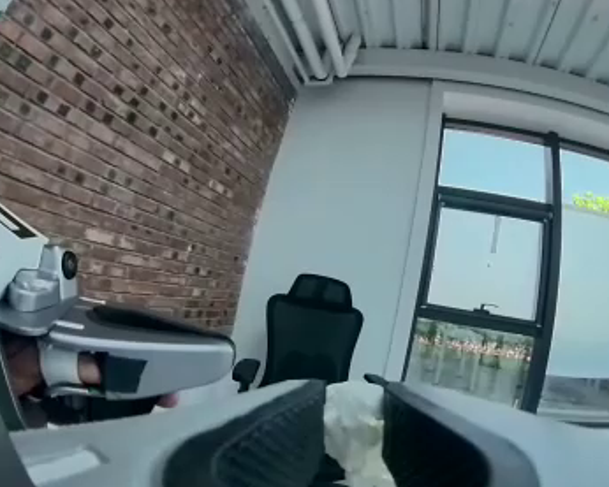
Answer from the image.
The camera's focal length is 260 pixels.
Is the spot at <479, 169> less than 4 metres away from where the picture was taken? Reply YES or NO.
YES
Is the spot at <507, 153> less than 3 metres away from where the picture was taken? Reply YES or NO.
YES
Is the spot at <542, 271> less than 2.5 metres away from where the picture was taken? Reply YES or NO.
YES
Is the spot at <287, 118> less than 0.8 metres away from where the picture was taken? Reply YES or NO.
NO
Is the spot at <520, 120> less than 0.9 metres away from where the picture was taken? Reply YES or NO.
NO
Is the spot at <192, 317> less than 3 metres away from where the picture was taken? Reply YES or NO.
YES
